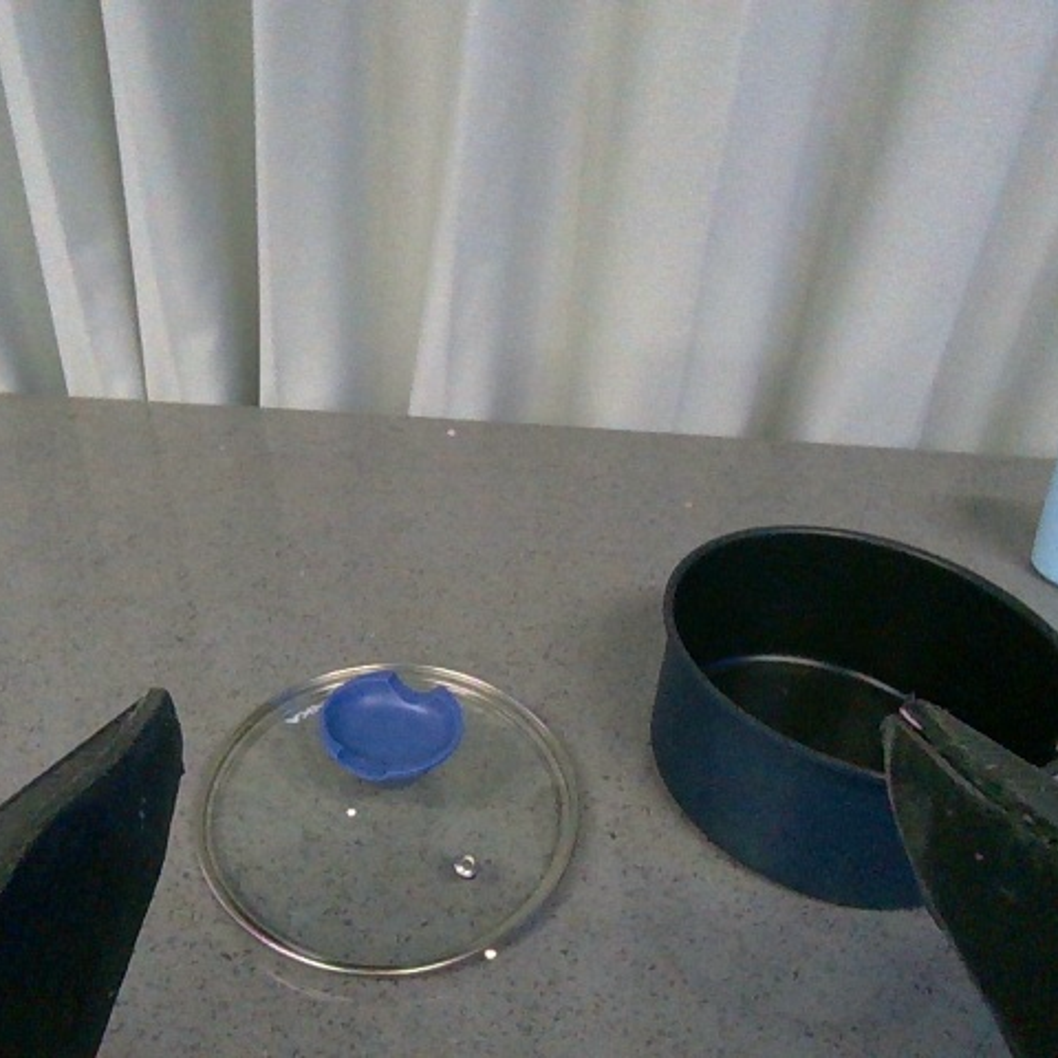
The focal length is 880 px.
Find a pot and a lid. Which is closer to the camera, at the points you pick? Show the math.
Pot: pixel (862, 708), depth ≈ 44.9 cm
Lid: pixel (393, 812), depth ≈ 38.9 cm
Comparison: 38.9 < 44.9
Answer: lid
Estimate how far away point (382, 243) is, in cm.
68.4
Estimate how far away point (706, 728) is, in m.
0.35
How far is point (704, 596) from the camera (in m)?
0.43
